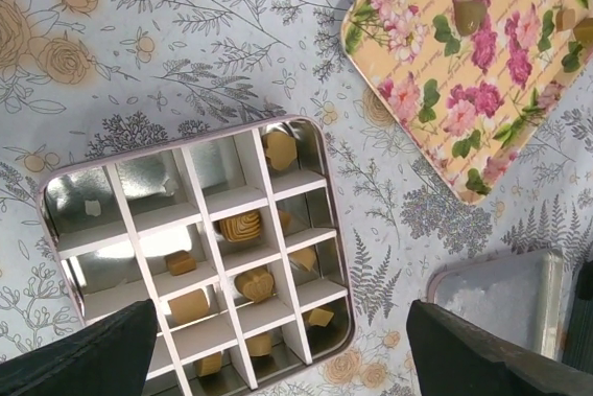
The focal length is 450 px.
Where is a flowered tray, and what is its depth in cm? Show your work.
Position in the image: (470, 89)
Opposite edges: (473, 35), (473, 203)
Size in the image = 203 - 35 = 168 px
Physical size ≈ 14.8 cm
Depth = focal length · physical size / size in the image = 450 · 14.8 / 168 = 39.6 cm
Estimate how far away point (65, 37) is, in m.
0.277
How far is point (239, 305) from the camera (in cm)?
33.8
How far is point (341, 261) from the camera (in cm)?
34.0
